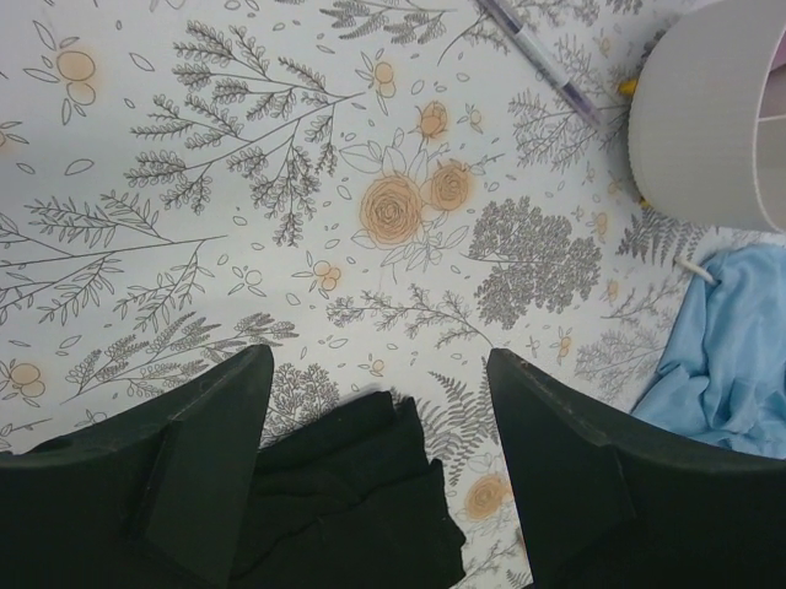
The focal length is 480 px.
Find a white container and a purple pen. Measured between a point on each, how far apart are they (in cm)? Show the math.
White container: at (696, 101), depth ≈ 27.7 cm
Purple pen: at (531, 43), depth ≈ 27.8 cm
Difference across the image ≈ 10.2 cm
Depth difference = 27.8 - 27.7 = 0.1 cm
Total distance = sqrt(difference across the image^2 + depth difference^2) = sqrt(10.2^2 + 0.1^2) = 10.2 cm
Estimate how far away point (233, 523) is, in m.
0.12
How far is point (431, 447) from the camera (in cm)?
33.1
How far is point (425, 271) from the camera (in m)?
0.29
